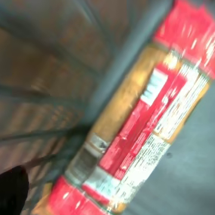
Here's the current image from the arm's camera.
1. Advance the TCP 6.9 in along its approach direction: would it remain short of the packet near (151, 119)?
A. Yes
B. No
B
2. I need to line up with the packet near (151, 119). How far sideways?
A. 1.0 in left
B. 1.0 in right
B
